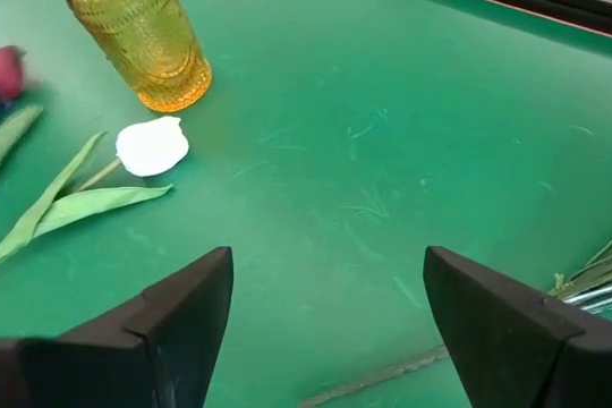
How much should the hand move up or down, in its own frame, to line up with the white bud? I need it in cm.
up: 0.4
For a student exercise: find the displacement, in the gripper frame, from the fingertips to the yellow vase. I need it in cm.
left: 10.5 / up: 6.8 / forward: 15.6
What's the lateral misalignment of the white bud relative to the jaws? I need it in cm.
left: 10.6
Estimate the distance between the camera and the white bud. I need it in cm.
24.6
